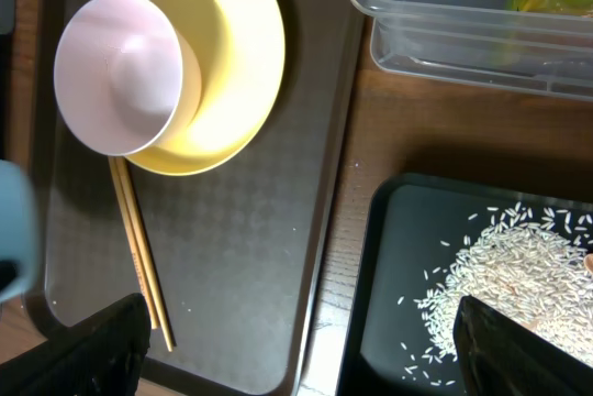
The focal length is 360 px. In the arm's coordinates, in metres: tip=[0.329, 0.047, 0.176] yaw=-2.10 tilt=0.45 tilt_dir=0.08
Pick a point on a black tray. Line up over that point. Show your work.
Black tray: pixel (424, 205)
Going straight down, the gripper lands at: (363, 228)
Gap right in the picture: about 0.043 m
Gap up in the picture: about 0.019 m
Picture right, in the arm's axes = (cos(yaw), sin(yaw)) = (cos(-2.10), sin(-2.10)) = (-0.505, -0.863)
Picture up, in the arm's axes = (-sin(yaw), cos(yaw)) = (0.863, -0.505)
Move = gap right * picture right + gap up * picture up = 0.043 * (-0.505, -0.863) + 0.019 * (0.863, -0.505) = (-0.005, -0.047) m
New position = tip + move = (0.329, 0.047) + (-0.005, -0.047) = (0.324, 0.000) m
Length of the move = sqrt((-0.005)^2 + (-0.047)^2) = 0.047 m
Lined up to begin with (within 0.02 m)? 0.047 >= 0.02, so no
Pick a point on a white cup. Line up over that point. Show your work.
White cup: pixel (126, 64)
Going straight down, the gripper lands at: (363, 228)
Gap right in the picture: about -0.204 m
Gap up in the picture: about 0.135 m
Picture right, in the arm's axes = (cos(yaw), sin(yaw)) = (cos(-2.10), sin(-2.10)) = (-0.505, -0.863)
Picture up, in the arm's axes = (-sin(yaw), cos(yaw)) = (0.863, -0.505)
Move = gap right * picture right + gap up * picture up = -0.204 * (-0.505, -0.863) + 0.135 * (0.863, -0.505) = (0.220, 0.108) m
New position = tip + move = (0.329, 0.047) + (0.220, 0.108) = (0.549, 0.155) m
Length of the move = sqrt(0.220^2 + 0.108^2) = 0.245 m
Lined up to begin with (within 0.02 m)? 0.245 >= 0.02, so no
